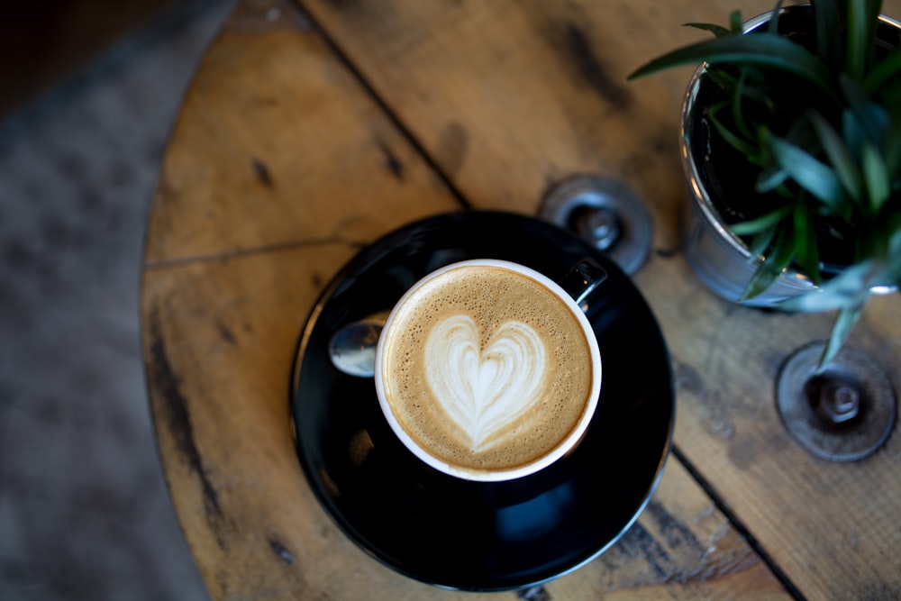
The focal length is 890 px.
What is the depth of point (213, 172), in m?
0.425
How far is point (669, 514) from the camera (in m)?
0.385
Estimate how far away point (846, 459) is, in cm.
38.2
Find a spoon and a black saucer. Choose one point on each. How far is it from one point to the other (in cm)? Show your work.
Spoon: pixel (357, 346), depth ≈ 37.1 cm
Black saucer: pixel (457, 506), depth ≈ 36.0 cm
Offset in the image plane ≈ 7.7 cm
Depth offset = 37.1 − 36.0 = 1.1 cm
Straight-line distance = √(offset in the image plane² + depth offset²) = √(7.7² + 1.1²) = 7.8 cm
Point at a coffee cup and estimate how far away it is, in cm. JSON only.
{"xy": [491, 368], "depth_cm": 35.1}
